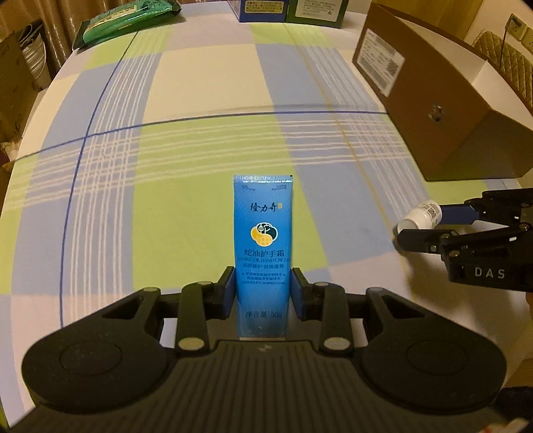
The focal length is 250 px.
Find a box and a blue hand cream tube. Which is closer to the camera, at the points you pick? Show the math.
Box: pixel (463, 124), depth ≈ 16.4 cm
Blue hand cream tube: pixel (263, 199), depth ≈ 12.6 cm
Comparison: 12.6 < 16.4
Closer: blue hand cream tube
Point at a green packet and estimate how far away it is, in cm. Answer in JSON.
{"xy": [137, 17], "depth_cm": 30.4}
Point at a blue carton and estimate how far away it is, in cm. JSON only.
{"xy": [249, 11], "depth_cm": 34.4}
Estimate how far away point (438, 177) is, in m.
0.228
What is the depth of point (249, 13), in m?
0.349
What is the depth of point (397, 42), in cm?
21.7
